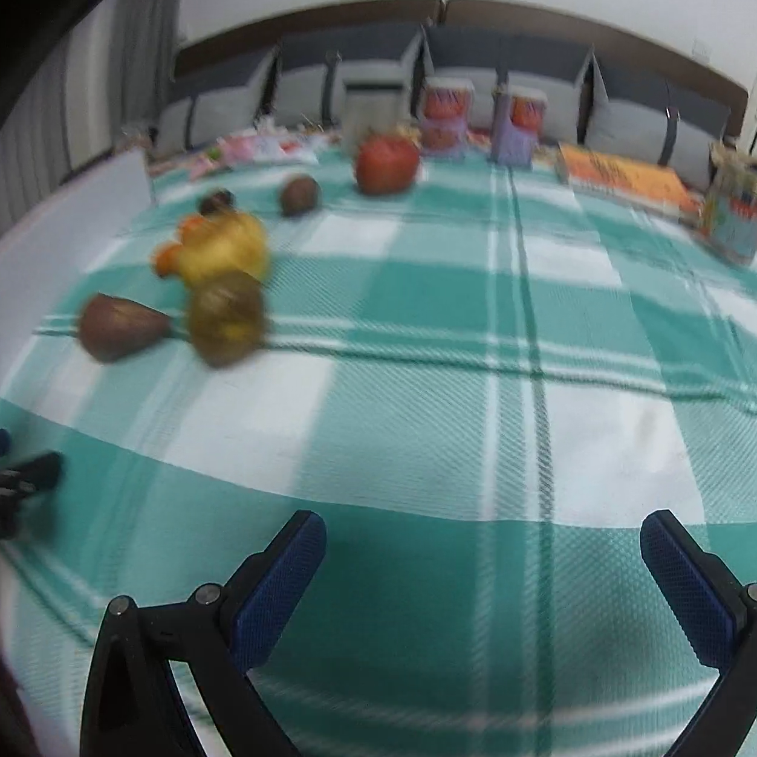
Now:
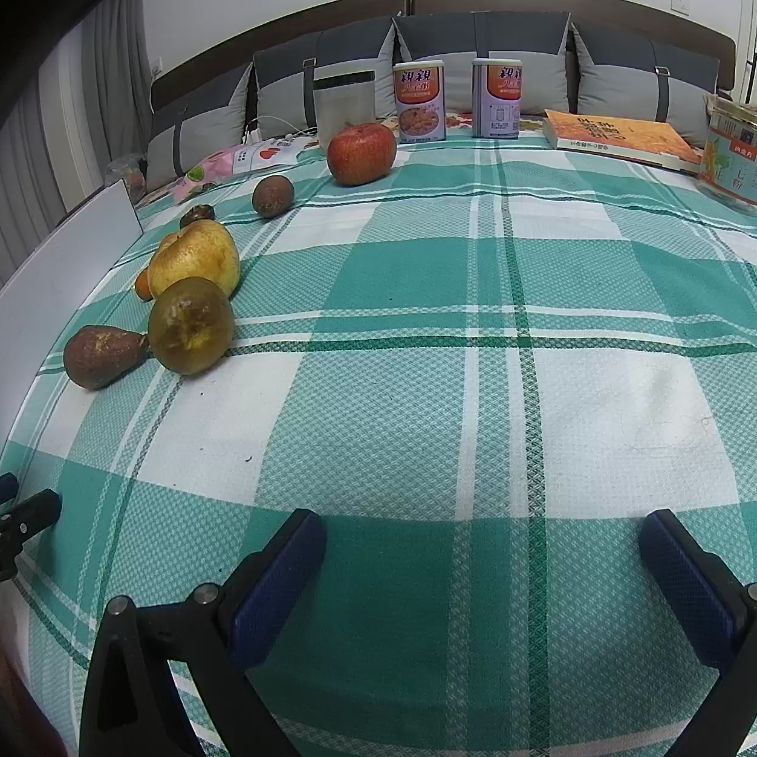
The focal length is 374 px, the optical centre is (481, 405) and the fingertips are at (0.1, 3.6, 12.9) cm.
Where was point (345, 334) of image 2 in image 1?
[376, 346]
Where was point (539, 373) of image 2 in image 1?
[548, 404]
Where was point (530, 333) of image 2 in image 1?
[541, 367]
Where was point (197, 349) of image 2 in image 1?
[233, 341]
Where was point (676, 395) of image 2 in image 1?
[658, 432]
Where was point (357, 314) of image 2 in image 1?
[386, 329]
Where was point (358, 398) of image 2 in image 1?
[391, 408]
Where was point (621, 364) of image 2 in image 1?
[615, 402]
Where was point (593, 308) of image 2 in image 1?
[594, 349]
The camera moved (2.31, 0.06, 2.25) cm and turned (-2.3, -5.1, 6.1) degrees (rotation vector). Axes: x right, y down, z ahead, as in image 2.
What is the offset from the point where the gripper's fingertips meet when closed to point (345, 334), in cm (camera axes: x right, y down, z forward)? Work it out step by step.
In image 1: (376, 346)
Lens distortion: too large to triangulate
Depth ≈ 16.3 cm
Right of the camera ≈ -6.3 cm
Down from the camera ≈ -3.3 cm
Offset = (right, down, depth) - fingertips = (-6.3, -3.3, 16.3) - (0.1, 3.6, 12.9) = (-6.4, -6.9, 3.4) cm
Would the fingertips close on that exact spot? no
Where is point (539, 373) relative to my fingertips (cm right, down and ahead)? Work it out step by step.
In image 1: (548, 404)
Lens distortion: small
Without the rotation = (548, 404) rotated by (2.3, 5.1, -6.1) degrees = (582, 380)
Shift in x = 582 - 539 = 43 px
Pixels from centre = 582 - 481 = 101 px
Depth = (focal length × move right - pixels from centre × move ahead) / shift = (374 × 2.31 - 101 × 2.25) / 43 = (863.94 - 227.25) / 43 = 636.69 / 43 = 14.8 cm
Right of the camera = (x - centre x) × depth / focal length = (539 - 481) × 14.8 / 374 = 2.3 cm
Down from the camera = (y - centre y) × depth / focal length = (373 - 405) × 14.8 / 374 = -1.3 cm
Offset = (right, down, depth) - fingertips = (2.3, -1.3, 14.8) - (0.1, 3.6, 12.9) = (2.2, -4.9, 1.9) cm
Would the fingertips close on that exact spot? no
